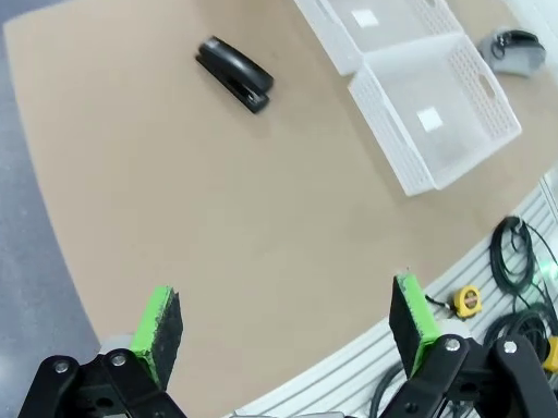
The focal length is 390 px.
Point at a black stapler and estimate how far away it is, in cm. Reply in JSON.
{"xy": [234, 75], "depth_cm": 50.4}
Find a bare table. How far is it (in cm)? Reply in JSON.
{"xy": [184, 211], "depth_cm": 46.5}
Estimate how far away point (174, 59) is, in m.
0.526
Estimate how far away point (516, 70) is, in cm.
76.7
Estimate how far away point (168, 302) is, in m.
0.130
